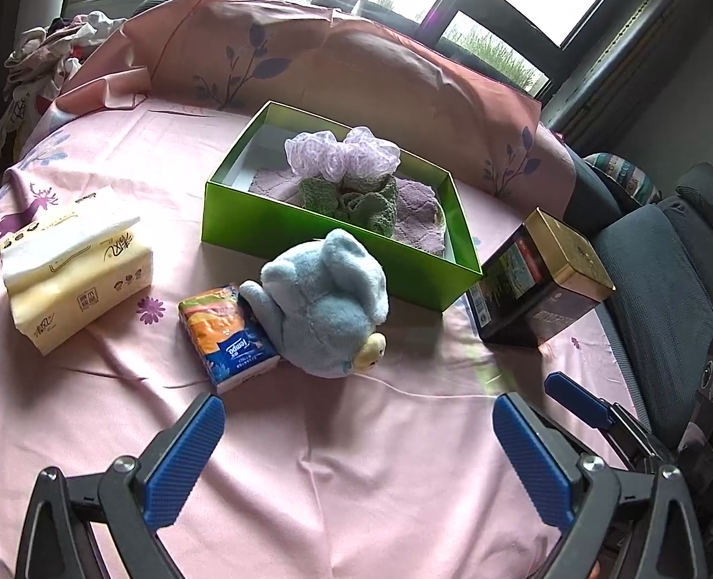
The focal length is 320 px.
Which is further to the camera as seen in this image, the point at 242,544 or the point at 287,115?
the point at 287,115

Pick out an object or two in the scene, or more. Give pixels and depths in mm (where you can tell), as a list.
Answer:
- light blue plush toy (327, 304): 211 mm
- yellow tissue pack (75, 270)
- green box (291, 221): 262 mm
- purple cloth (419, 213): 389 mm

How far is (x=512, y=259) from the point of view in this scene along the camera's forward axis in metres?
0.333

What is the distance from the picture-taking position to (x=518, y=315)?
32.1 centimetres

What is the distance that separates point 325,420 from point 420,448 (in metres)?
0.086

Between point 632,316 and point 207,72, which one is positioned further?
point 632,316

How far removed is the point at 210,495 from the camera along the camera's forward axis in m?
0.161

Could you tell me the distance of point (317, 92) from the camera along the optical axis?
0.493m

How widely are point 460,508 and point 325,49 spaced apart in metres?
0.665

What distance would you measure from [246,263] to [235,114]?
1.003ft

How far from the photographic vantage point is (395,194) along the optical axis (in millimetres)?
317

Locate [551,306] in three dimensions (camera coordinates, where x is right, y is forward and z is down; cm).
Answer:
(21.5, 30.8, 1.7)

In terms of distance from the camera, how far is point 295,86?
0.478 metres

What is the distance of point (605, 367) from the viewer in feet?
1.652

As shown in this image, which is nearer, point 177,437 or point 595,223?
point 177,437

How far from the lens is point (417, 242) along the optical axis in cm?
37.4

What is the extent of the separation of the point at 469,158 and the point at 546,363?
44.6cm

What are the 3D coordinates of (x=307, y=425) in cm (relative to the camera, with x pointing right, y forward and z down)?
(-3.7, 22.1, 10.0)
